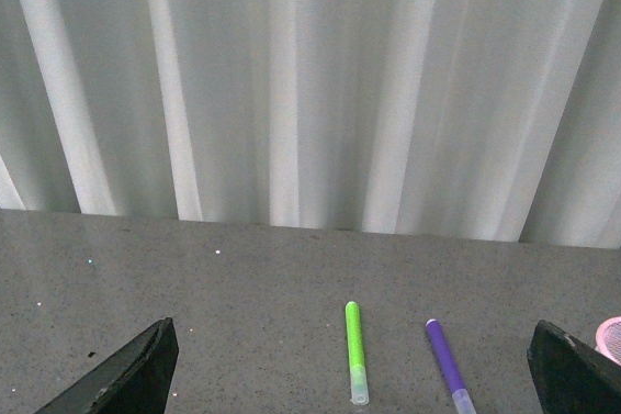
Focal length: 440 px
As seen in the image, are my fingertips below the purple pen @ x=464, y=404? no
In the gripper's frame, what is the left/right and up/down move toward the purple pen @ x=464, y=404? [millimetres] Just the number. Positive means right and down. 134, 257
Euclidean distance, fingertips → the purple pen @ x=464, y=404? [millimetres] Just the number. 351
